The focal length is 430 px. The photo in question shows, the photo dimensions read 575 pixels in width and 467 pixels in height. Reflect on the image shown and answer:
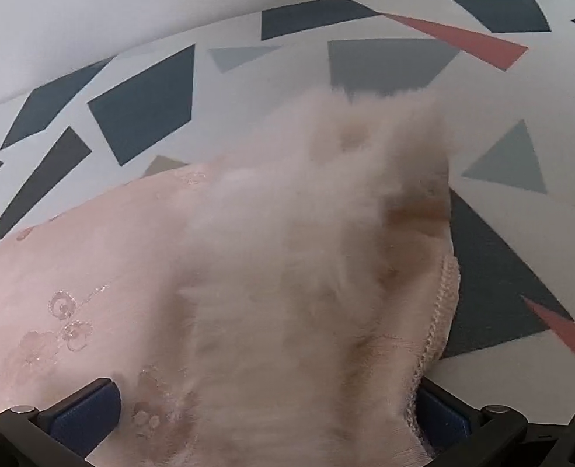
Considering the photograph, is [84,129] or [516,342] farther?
[84,129]

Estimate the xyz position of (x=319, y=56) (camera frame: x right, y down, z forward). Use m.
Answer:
(0.025, -0.136, 0.316)

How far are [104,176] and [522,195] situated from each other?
0.253 meters

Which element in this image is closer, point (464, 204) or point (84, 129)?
point (464, 204)

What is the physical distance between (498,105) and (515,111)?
1.2 centimetres

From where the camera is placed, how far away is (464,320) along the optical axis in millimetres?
166

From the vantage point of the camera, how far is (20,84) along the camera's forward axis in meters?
0.426

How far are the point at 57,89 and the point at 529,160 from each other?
1.413 feet

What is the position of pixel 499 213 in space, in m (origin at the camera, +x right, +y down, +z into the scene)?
(0.103, -0.011, 0.196)

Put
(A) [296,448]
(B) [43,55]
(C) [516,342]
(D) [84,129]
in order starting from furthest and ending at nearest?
(B) [43,55]
(D) [84,129]
(C) [516,342]
(A) [296,448]

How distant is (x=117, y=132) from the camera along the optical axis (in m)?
0.306

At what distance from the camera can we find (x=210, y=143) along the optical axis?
270 millimetres

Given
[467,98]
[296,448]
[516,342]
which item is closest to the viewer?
[296,448]

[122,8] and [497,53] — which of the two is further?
[122,8]

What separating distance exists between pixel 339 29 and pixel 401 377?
309 millimetres

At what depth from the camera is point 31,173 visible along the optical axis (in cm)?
30.3

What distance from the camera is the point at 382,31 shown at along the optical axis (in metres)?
0.329

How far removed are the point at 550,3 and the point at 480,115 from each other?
246 mm

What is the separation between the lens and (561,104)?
0.239 meters

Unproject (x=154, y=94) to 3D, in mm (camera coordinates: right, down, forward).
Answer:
(-105, -114, 331)

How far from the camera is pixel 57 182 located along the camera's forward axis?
0.933ft

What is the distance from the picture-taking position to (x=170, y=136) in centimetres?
28.7

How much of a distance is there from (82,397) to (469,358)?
0.137m
